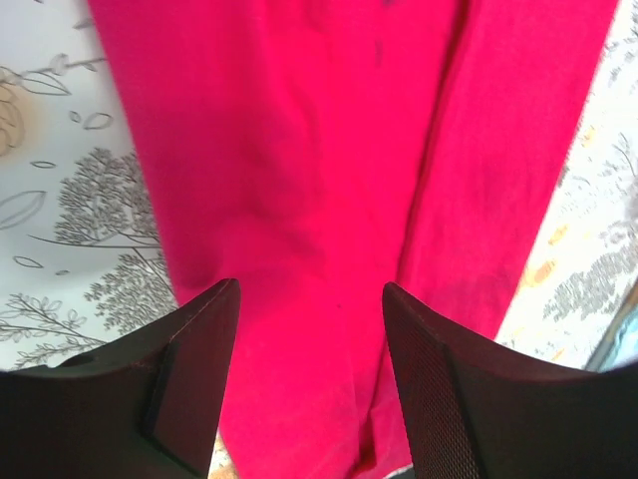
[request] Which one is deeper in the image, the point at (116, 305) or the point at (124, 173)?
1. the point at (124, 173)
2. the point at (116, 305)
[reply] 2
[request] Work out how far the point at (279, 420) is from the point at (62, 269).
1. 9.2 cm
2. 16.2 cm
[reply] 2
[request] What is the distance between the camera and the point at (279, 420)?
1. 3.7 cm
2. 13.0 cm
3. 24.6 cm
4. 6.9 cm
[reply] 3
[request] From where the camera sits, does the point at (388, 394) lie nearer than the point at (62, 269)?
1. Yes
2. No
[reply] 2
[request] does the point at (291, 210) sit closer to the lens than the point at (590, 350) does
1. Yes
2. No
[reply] 1
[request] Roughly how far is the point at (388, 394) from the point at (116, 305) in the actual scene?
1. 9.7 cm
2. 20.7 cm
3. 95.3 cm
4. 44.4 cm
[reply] 2
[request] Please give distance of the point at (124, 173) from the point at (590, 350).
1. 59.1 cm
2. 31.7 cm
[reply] 1
